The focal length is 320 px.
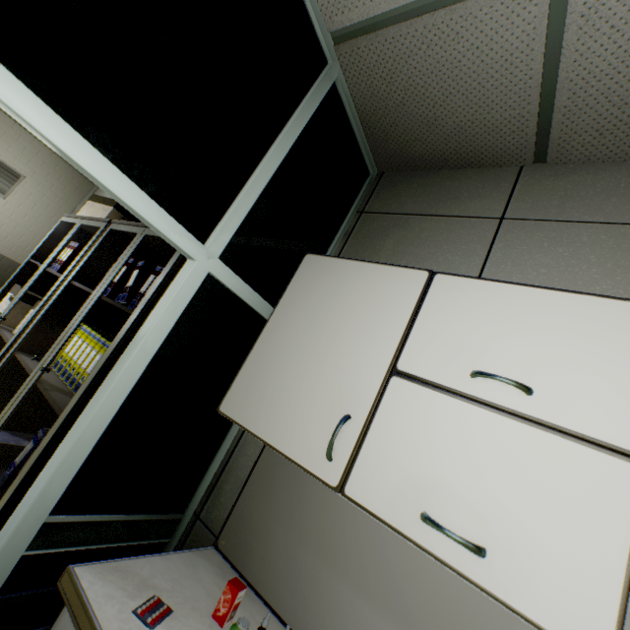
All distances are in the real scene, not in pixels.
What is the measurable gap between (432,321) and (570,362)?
37 centimetres

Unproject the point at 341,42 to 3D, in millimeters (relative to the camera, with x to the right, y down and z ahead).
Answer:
(129, -1348, 1561)

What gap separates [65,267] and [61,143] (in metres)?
2.53

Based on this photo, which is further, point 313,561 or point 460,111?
point 460,111

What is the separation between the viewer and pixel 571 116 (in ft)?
4.53

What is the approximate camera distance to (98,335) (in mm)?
1966

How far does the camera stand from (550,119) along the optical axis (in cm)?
144

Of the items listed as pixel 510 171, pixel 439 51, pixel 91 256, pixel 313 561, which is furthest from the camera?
pixel 91 256

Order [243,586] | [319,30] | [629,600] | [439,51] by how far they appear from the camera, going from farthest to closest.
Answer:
[319,30] > [439,51] > [243,586] > [629,600]

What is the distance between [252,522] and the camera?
1.41 metres

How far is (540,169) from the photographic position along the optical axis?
5.28 ft

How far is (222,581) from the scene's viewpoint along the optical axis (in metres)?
1.23

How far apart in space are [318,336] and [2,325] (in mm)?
2770

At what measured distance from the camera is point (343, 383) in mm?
1072

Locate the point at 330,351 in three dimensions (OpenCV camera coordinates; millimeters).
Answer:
(56, 135, 1155)

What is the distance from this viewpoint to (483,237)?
5.16ft

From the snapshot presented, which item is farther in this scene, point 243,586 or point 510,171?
point 510,171

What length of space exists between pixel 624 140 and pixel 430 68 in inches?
35.4

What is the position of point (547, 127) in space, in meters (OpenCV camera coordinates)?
(1.09, -0.88, 1.47)

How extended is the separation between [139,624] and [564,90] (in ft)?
7.88

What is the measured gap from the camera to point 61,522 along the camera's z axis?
1.11 metres

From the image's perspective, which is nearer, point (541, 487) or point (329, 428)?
point (541, 487)

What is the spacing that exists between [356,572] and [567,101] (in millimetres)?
2072
